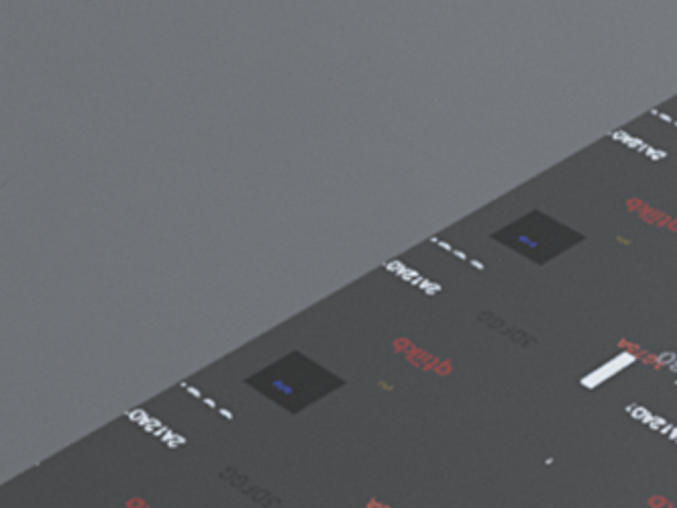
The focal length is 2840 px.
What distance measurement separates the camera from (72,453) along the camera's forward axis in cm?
43.2

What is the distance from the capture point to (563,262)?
46.8 cm

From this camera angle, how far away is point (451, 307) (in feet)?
1.51

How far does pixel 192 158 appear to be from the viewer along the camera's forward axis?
53.1 cm

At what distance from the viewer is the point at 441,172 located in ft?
1.72
